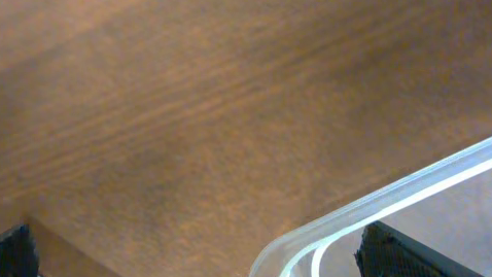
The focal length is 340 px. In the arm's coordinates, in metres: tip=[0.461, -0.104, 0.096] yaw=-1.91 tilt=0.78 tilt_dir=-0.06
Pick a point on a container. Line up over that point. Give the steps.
Container: pixel (455, 205)
Going straight down, the gripper lands at: (246, 231)
Offset right in the picture ~ 0.105 m
Offset up in the picture ~ 0.014 m
Picture right, in the arm's axes = (cos(yaw), sin(yaw)) = (cos(-1.91), sin(-1.91)) = (-0.333, -0.943)
Picture up, in the arm's axes = (-sin(yaw), cos(yaw)) = (0.943, -0.333)
Move = offset right * picture right + offset up * picture up = 0.105 * (-0.333, -0.943) + 0.014 * (0.943, -0.333) = (-0.022, -0.104) m
Goal = tip + move = (0.461, -0.104) + (-0.022, -0.104) = (0.439, -0.208) m
Length of the move = sqrt((-0.022)**2 + (-0.104)**2) = 0.106 m
Already lined up (within 0.02 m)? 0.106 >= 0.02, so no
